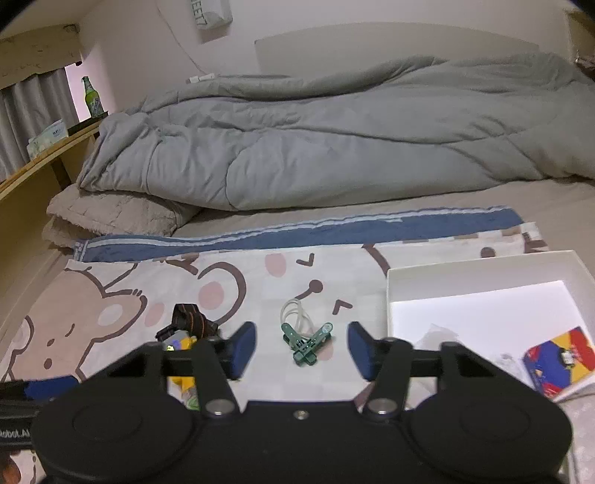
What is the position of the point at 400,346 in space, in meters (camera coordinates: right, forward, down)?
(0.033, 0.088, 0.030)

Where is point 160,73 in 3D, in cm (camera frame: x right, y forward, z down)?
(-59.4, 84.5, -76.7)

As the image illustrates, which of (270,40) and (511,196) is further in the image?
(270,40)

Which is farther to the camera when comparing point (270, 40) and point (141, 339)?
point (270, 40)

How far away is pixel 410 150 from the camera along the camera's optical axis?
0.48m

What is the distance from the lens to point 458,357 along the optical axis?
77 mm

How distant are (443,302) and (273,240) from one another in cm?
26.2

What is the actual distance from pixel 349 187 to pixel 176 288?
0.35 metres

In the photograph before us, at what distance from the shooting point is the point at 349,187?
50.1 centimetres

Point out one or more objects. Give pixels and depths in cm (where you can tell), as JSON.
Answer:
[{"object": "white box", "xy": [483, 275], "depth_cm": 27.5}, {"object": "grey duvet", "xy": [334, 141], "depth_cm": 51.4}, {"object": "wooden shelf", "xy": [44, 156]}, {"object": "colourful card pack", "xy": [558, 359]}, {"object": "headlamp", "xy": [185, 328], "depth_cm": 26.7}, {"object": "beige pillow", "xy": [111, 216], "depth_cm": 50.8}]

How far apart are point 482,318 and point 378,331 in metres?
0.12

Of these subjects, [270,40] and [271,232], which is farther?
[270,40]

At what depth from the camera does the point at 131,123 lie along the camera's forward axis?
1.706ft

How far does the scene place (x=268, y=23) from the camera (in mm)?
716

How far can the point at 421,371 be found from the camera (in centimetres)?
8.1

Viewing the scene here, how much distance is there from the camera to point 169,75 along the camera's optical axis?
2.800 ft

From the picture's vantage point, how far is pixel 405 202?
18.76 inches

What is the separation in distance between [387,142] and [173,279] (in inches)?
18.09
